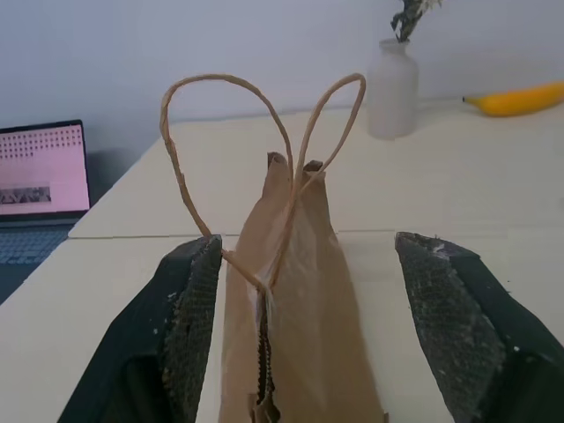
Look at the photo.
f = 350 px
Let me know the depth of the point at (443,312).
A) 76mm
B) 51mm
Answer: A
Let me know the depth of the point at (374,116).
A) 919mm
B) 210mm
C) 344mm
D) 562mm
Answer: D
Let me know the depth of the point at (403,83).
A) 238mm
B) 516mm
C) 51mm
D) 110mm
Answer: B
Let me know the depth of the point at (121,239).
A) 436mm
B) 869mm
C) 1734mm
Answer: A
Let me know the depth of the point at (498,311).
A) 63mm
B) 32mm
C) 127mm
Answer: A
